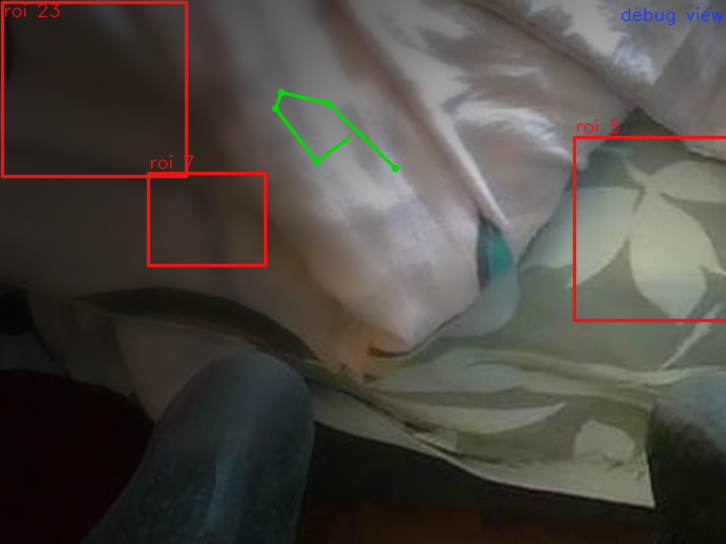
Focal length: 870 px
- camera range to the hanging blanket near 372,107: 0.254 m.
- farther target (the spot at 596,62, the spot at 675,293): The spot at 675,293.
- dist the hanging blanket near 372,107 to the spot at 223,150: 0.049 m.
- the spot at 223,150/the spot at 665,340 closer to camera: The spot at 223,150.
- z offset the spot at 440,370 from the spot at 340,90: 0.121 m.
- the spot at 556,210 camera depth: 0.297 m.
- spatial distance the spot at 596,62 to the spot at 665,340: 0.118 m.
